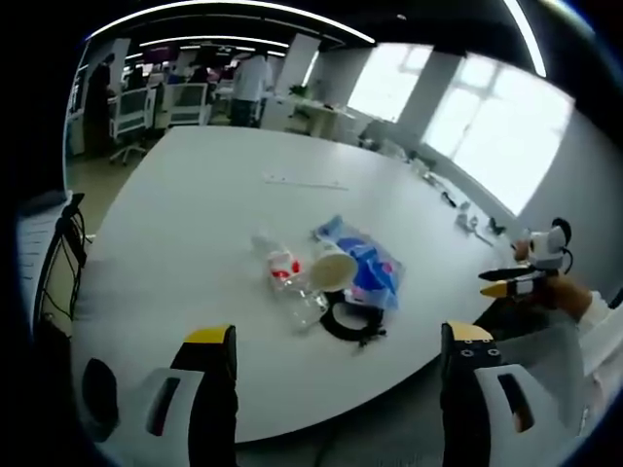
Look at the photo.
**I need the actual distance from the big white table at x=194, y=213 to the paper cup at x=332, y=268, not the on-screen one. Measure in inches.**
Approximately 12.6 inches

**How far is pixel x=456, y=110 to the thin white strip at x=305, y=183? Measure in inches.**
Approximately 106.5 inches

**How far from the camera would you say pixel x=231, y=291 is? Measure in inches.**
Approximately 11.4 inches

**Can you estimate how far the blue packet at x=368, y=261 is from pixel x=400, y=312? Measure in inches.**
Approximately 4.9 inches

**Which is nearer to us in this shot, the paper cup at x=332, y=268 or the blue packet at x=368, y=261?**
The paper cup

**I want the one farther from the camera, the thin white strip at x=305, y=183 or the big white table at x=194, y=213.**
The thin white strip

